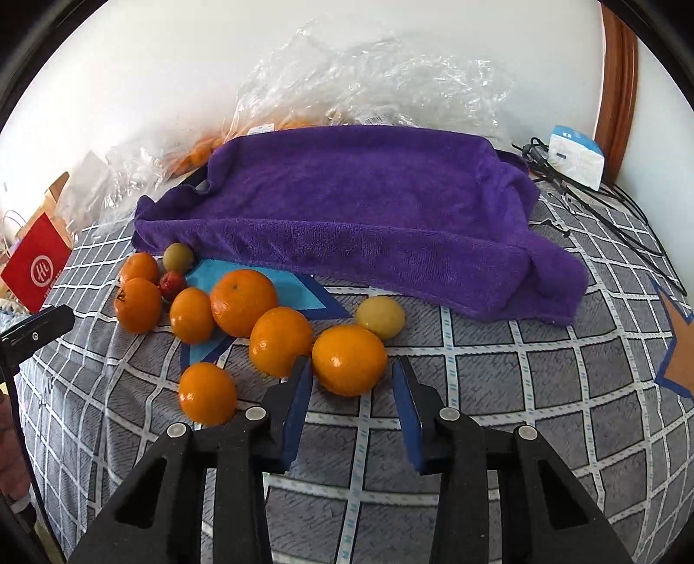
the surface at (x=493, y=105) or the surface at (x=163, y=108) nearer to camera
the surface at (x=493, y=105)
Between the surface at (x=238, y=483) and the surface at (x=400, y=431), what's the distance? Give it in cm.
8 cm
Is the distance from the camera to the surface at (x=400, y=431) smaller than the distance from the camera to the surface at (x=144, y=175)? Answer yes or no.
yes
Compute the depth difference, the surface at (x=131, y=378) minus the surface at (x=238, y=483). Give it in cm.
8 cm
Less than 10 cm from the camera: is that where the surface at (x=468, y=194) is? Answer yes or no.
no
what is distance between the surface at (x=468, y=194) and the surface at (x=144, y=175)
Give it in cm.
45 cm
